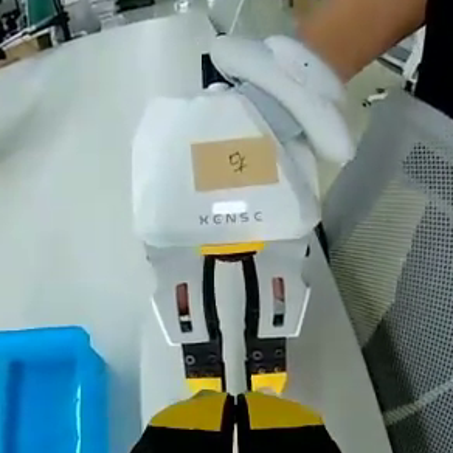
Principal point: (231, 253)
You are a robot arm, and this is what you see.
Relative to the camera, where is the tan label? Axes are x right, y down, z forward; units are cm. -0.3, -2.9, 11.5
